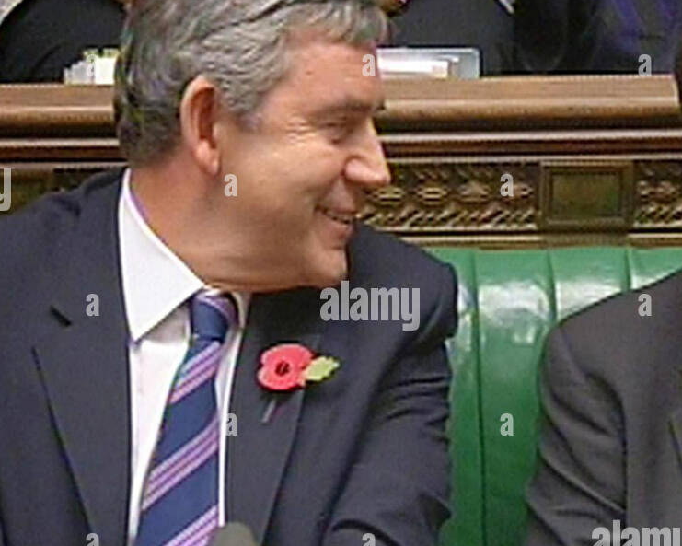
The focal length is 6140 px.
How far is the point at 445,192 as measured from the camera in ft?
19.3

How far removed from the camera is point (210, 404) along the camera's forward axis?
17.3ft

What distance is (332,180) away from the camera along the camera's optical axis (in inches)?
208

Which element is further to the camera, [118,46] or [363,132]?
[118,46]

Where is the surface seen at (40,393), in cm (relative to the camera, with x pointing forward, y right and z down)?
(524, -26, 10)

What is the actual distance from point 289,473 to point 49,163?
0.68m

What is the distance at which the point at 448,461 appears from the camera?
541 centimetres

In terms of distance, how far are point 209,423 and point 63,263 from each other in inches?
8.2

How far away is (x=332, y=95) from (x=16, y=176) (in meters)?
0.67

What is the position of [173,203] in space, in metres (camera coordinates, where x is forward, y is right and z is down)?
(5.34, -0.15, -0.06)

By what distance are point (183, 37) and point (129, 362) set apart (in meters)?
0.28

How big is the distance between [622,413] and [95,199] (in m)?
0.55

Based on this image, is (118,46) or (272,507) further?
(118,46)

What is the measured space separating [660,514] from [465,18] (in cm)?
153

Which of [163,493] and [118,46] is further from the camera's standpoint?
[118,46]

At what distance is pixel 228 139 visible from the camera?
5.29 meters

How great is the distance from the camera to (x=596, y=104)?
5826 millimetres

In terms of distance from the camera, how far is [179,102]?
5272mm

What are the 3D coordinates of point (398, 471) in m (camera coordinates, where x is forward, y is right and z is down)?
(5.28, 0.05, 0.17)

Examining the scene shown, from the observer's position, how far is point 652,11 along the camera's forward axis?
6.49m

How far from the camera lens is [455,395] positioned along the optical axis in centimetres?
568
